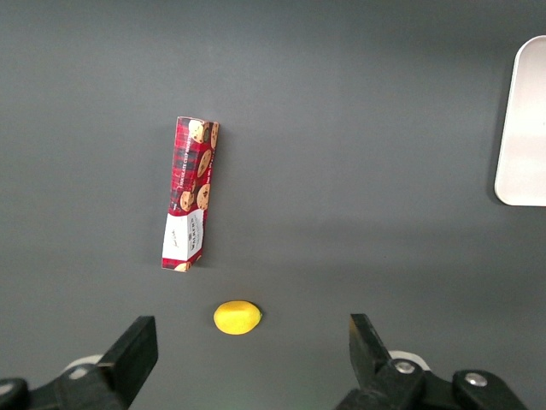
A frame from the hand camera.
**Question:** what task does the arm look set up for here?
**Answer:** Tabletop pick and place

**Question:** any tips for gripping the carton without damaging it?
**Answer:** Grip it gently across its narrow width so the cardboard doesn't get crushed.

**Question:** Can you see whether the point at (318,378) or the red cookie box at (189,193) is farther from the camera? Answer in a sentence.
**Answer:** Of the point at (318,378) and the red cookie box at (189,193), the camera is farther from the point at (318,378).

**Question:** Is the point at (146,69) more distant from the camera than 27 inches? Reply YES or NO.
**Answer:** NO.

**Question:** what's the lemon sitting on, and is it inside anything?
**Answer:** It's sitting directly on the grey surface, not inside anything.

